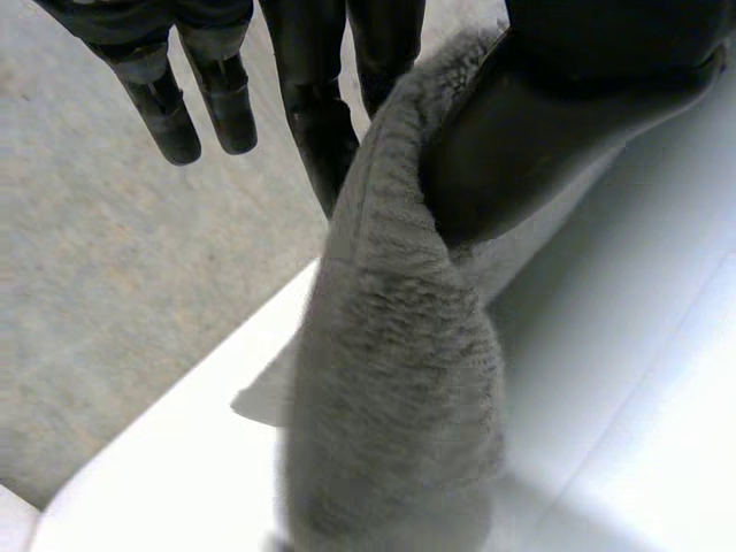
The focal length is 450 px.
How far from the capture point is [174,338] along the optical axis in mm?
612

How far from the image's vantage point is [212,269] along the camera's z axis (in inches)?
24.74

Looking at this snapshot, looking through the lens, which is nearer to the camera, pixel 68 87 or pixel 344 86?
pixel 68 87

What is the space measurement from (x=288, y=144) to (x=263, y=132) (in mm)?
38

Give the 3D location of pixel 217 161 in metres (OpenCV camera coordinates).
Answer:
(-0.209, -0.164, 0.622)

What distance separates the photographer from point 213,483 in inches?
14.78

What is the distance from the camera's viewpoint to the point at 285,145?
664 millimetres

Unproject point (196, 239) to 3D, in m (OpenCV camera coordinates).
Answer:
(-0.237, -0.055, 0.616)

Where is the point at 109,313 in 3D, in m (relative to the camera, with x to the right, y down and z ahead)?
(-0.332, 0.043, 0.575)

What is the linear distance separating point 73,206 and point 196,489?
382 millimetres

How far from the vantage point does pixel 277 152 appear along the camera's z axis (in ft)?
2.164

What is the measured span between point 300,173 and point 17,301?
0.394m

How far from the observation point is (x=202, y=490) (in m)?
0.376

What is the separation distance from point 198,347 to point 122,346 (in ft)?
0.309

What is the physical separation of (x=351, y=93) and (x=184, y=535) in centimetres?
61.6

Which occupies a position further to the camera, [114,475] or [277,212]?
[277,212]

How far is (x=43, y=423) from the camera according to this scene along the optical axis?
0.550 meters

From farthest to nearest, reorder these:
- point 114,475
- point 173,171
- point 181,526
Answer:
point 173,171 > point 114,475 > point 181,526

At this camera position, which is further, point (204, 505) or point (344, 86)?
point (344, 86)

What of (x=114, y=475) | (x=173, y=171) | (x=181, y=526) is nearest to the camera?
(x=181, y=526)

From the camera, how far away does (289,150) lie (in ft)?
2.187

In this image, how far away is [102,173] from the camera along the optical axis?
1.839ft

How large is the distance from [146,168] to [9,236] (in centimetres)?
17.2
